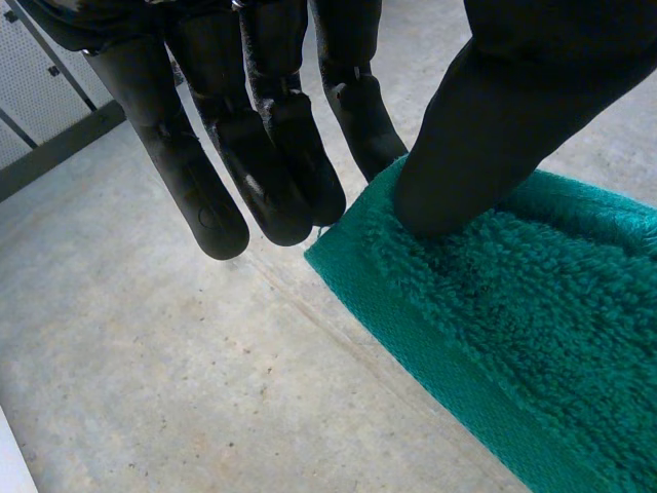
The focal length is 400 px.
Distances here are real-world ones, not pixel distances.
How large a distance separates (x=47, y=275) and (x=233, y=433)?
0.655 m

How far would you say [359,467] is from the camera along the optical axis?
0.658m

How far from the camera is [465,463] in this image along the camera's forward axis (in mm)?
637

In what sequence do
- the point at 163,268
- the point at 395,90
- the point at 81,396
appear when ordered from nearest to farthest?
the point at 81,396 → the point at 163,268 → the point at 395,90

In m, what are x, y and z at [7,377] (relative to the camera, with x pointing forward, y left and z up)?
(0.856, 0.690, -0.273)

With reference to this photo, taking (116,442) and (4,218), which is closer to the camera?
(116,442)

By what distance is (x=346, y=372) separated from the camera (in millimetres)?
746

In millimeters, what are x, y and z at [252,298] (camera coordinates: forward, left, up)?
(864, 166, -104)

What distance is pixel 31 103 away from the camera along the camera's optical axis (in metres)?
1.126

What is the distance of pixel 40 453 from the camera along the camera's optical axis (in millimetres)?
755

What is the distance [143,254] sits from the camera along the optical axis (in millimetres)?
980

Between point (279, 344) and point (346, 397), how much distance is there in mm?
169

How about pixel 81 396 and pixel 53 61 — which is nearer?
pixel 81 396

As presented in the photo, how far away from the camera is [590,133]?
94.7 centimetres

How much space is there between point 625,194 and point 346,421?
0.747 meters

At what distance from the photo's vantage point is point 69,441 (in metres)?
0.760

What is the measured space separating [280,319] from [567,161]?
2.419 feet

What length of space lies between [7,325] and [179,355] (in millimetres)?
462

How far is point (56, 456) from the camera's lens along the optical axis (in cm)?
74.7

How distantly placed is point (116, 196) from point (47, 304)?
0.331m

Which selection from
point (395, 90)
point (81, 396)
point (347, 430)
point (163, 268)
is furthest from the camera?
point (395, 90)

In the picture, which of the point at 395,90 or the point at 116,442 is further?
the point at 395,90

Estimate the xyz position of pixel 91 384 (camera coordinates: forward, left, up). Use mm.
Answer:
(815, 485, -275)
